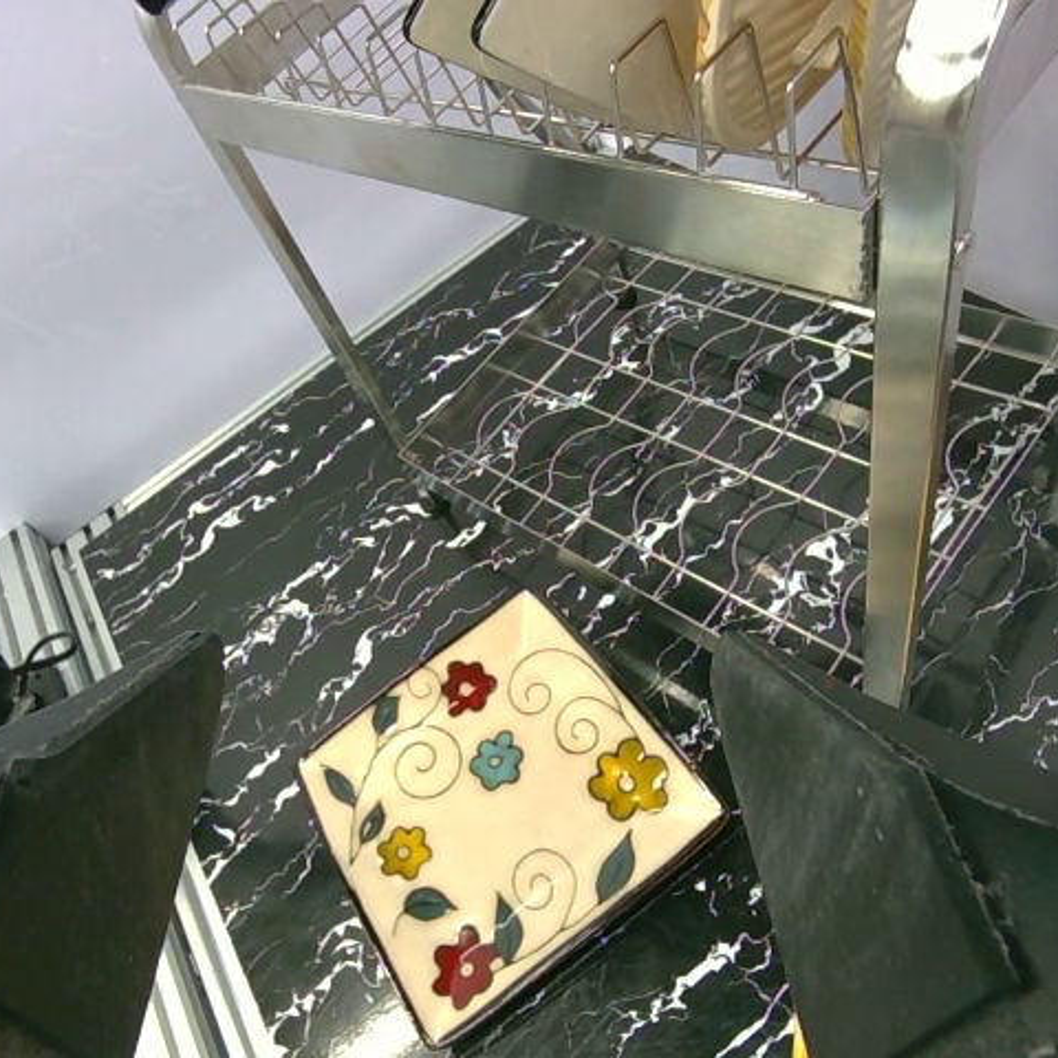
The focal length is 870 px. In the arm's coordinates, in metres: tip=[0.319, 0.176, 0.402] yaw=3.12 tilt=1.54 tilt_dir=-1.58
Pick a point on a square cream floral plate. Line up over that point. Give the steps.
Square cream floral plate: at (499, 803)
Going straight down, the gripper lands at: (711, 1021)
Offset right in the image: about -0.106 m
Offset up in the image: about 0.122 m
Image right, in the arm's axes = (cos(yaw), sin(yaw)) = (cos(3.12), sin(3.12)) = (-1.000, 0.022)
Image up, in the arm's axes = (-sin(yaw), cos(yaw)) = (-0.022, -1.000)
Move = offset right * image right + offset up * image up = -0.106 * (-1.000, 0.022) + 0.122 * (-0.022, -1.000) = (0.103, -0.124) m
Target = tip + move = (0.319, 0.176) + (0.103, -0.124) = (0.422, 0.052) m
Length of the move = sqrt(0.103^2 + (-0.124)^2) = 0.161 m
Lined up before the move (within 0.02 m)? 0.161 >= 0.02, so no
